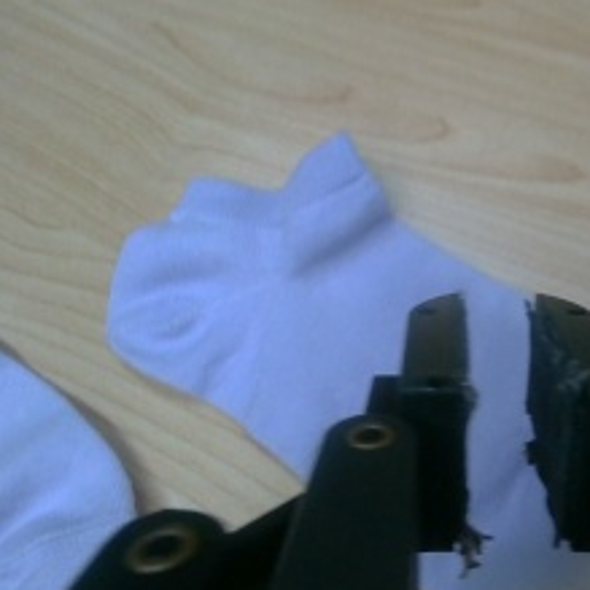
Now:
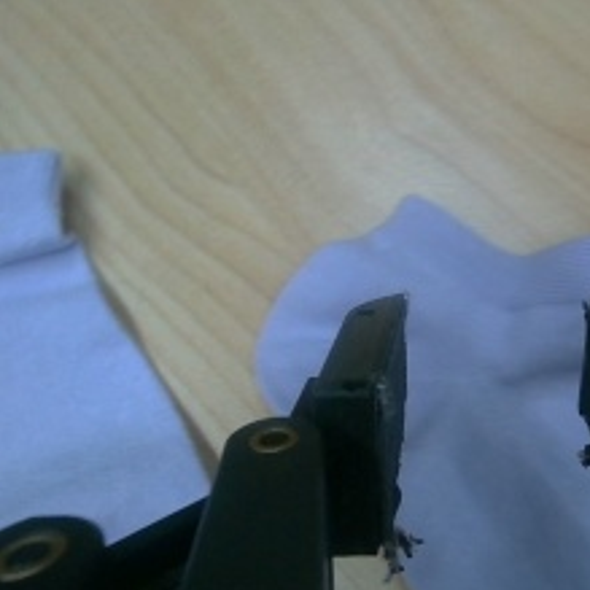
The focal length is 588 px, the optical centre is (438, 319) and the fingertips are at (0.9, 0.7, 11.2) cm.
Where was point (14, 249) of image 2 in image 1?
out of view
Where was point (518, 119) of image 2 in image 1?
[269, 102]
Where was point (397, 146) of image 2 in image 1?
[183, 155]
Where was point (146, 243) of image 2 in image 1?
[12, 293]
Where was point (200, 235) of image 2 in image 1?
[51, 272]
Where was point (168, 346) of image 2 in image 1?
[45, 356]
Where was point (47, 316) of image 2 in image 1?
out of view
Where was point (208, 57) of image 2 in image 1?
[21, 146]
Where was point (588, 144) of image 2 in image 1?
[327, 98]
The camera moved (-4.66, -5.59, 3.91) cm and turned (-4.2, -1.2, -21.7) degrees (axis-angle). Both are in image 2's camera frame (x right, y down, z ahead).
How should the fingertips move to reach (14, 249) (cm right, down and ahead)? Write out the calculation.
Match in image 1: out of view, so can't triangulate
Estimated depth ≈ 15.1 cm
Right of the camera = (x - centre x) * depth / focal length = (14 - 438) * 15.1 / 588 = -10.9 cm
Down from the camera = (y - centre y) * depth / focal length = (249 - 319) * 15.1 / 588 = -1.8 cm
Offset = (right, down, depth) - fingertips = (-10.9, -1.8, 15.1) - (0.9, 0.7, 11.2) = (-11.8, -2.5, 3.9) cm
Between the fingers? no
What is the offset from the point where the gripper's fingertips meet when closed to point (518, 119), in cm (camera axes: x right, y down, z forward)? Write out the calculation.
Match in image 1: (269, 102)
Lens distortion: small
With the camera's turn undone = (269, 102) rotated by (4.2, 1.2, 21.7) degrees = (379, 7)
Shift in x = 379 - 518 = -139 px
Pixels from centre = 379 - 438 = -59 px
Depth = (focal length * move right - pixels from centre * move ahead) / shift = (588 * (-4.66) - (-59) * 3.91) / (-139) = (-2740.08 - (-230.69)) / (-139) = -2509.39 / (-139) = 18.1 cm
Right of the camera = (x - centre x) * depth / focal length = (518 - 438) * 18.1 / 588 = 2.5 cm
Down from the camera = (y - centre y) * depth / focal length = (119 - 319) * 18.1 / 588 = -6.2 cm
Offset = (right, down, depth) - fingertips = (2.5, -6.2, 18.1) - (0.9, 0.7, 11.2) = (1.6, -6.9, 6.9) cm
Between the fingers? no
